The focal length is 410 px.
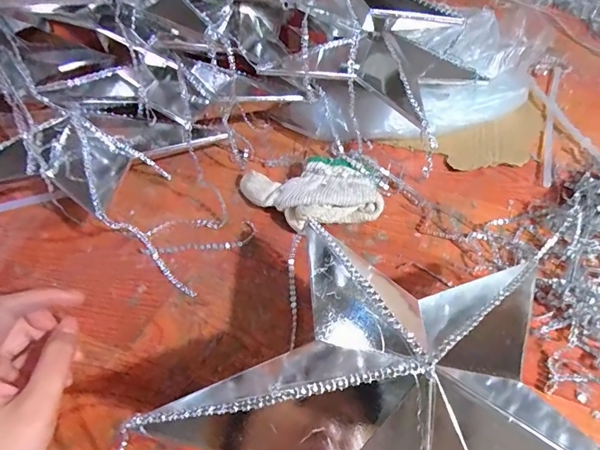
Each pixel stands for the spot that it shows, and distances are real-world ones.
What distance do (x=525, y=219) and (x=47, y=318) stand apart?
397mm

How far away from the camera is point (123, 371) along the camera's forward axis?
299 mm

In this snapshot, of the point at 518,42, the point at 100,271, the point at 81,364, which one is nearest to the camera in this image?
the point at 81,364

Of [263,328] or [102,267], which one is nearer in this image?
[263,328]

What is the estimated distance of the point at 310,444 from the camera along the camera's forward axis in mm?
255

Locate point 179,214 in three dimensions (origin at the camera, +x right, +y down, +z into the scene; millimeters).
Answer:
(-115, -11, 399)

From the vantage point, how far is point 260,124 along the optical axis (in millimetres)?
489

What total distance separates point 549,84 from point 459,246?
0.349m

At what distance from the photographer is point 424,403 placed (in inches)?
7.02

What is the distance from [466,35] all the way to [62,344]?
501 millimetres

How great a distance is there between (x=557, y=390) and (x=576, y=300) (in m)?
0.077

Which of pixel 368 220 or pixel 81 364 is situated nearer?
pixel 81 364

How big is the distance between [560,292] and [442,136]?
0.710 ft

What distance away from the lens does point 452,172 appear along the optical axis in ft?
1.396

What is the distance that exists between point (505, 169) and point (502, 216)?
73mm

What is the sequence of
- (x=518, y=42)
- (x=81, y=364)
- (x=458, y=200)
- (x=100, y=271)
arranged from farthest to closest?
(x=518, y=42) → (x=458, y=200) → (x=100, y=271) → (x=81, y=364)

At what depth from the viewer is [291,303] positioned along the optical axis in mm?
329

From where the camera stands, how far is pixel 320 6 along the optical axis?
1.281ft

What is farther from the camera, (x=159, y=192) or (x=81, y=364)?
(x=159, y=192)

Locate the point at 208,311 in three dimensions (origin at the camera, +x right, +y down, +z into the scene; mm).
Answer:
(-72, 68, 327)

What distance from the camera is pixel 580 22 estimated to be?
66.7 cm

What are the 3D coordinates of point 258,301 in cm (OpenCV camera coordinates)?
(-3.3, 6.1, 33.2)

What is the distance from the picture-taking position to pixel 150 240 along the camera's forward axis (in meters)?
0.376
